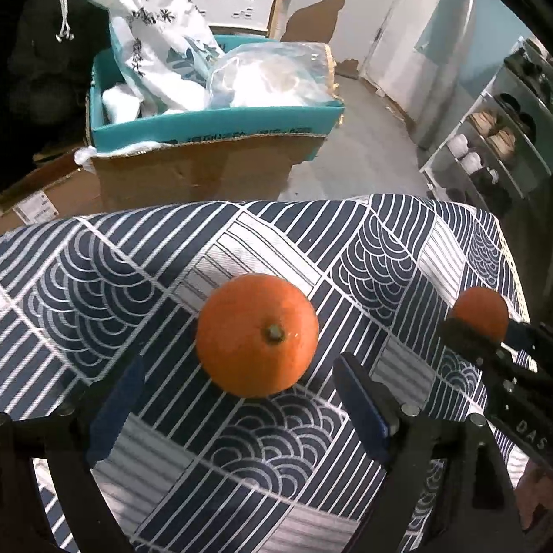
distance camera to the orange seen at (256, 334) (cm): 11.0
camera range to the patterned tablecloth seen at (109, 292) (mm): 146
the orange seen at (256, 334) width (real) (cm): 5.8
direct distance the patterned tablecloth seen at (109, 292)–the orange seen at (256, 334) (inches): 3.6
